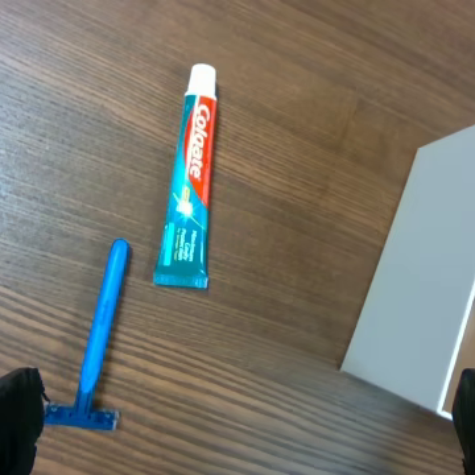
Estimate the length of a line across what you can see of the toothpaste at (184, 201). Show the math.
Physical size ≈ 13.6 cm
Opposite edges: (180, 286), (190, 75)
Size in pixels = √((190 - 180)² + (286 - 75)²) = 211 px
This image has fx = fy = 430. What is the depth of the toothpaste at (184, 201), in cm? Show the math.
Depth = focal length · physical size / size in pixels = 430 · 13.6 / 211 = 27.7 cm
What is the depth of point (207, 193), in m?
0.276
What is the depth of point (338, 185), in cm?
31.8
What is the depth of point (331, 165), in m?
0.318
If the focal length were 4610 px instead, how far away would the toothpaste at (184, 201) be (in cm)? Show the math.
Depth = focal length · physical size / size in pixels = 4610 · 13.6 / 211 = 297.1 cm
